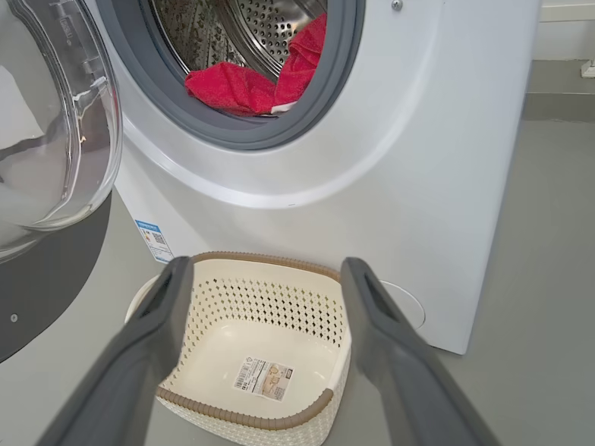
Query: What's the range from the camera to the clothes located at [255, 83]?
Result: 494 mm
Query: What's the z-distance of the point at [533, 161] from the camera?
Result: 830 mm
Query: Compare the depth of the point at [343, 199] and the point at [278, 249]; which is closer to the camera?
Result: the point at [343, 199]
Query: Estimate the distance between the camera and the point at [177, 29].
Result: 525 mm
